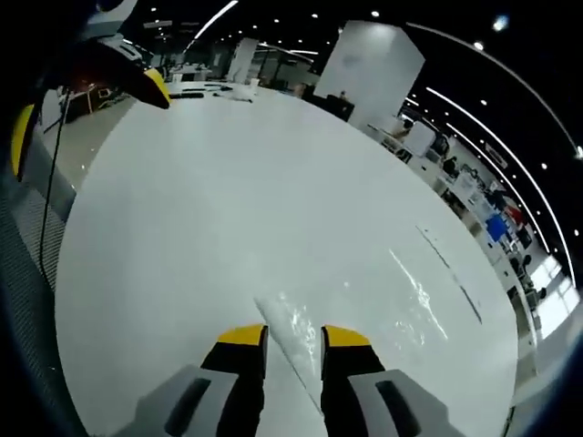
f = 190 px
Can you tell how much farther the camera is from the spot at [391, 191] than from the spot at [303, 177], in meters?
0.131

Which one's further back, the spot at [269, 280] or the spot at [311, 342]?
spot at [269, 280]

Is the distance from the camera to the spot at [423, 300] greater than the distance to the spot at [400, 106]? Return a boolean.
false

What's the camera's distance to the spot at [363, 126], in meters?
2.152

Measure the straight-line distance from the spot at [303, 177] to the spot at [423, 300]. Give it in meters.
0.273

